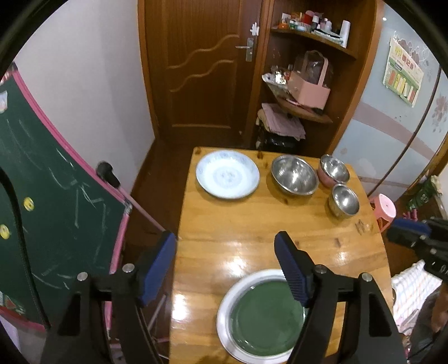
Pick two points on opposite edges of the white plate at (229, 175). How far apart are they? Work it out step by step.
Real size ≈ 17.9 cm
Opposite edges: (196, 174), (259, 174)
Size in the image = 259 - 196 = 63 px
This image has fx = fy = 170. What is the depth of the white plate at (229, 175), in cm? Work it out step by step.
Depth = focal length * real size / size in the image = 170 * 17.9 / 63 = 48.3 cm
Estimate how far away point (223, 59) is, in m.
0.984
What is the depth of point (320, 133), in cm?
87.7
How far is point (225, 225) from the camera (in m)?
0.417
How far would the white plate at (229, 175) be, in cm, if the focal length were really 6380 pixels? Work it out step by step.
Depth = focal length * real size / size in the image = 6380 * 17.9 / 63 = 1812.7 cm
